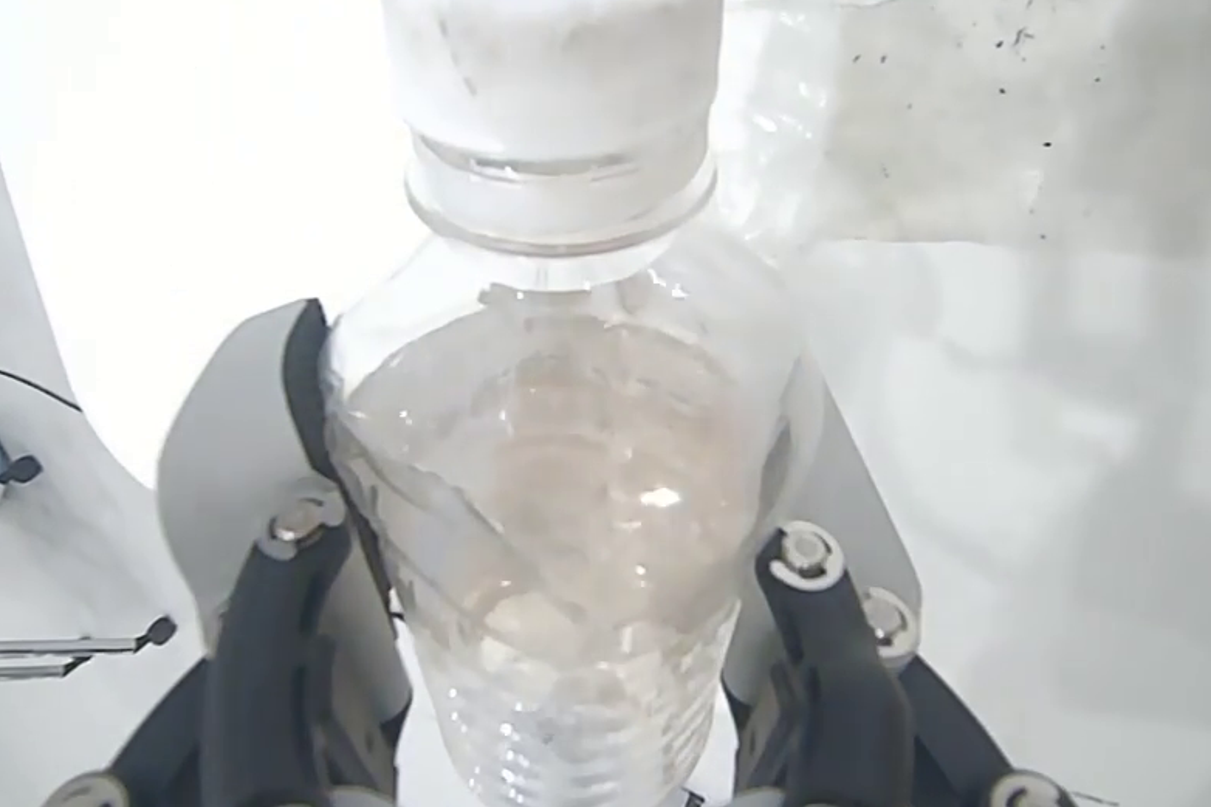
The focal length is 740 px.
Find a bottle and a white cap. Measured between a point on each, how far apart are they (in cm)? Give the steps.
Bottle: pixel (573, 412), depth ≈ 8.8 cm
White cap: pixel (553, 37), depth ≈ 7.1 cm
Difference across the image ≈ 3.7 cm
Depth difference = 8.8 - 7.1 = 1.7 cm
Distance = √(difference across the image² + depth difference²) = √(3.7² + 1.7²) = 4.1 cm
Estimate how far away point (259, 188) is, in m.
0.211
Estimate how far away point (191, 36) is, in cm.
19.8
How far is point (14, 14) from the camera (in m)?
0.224
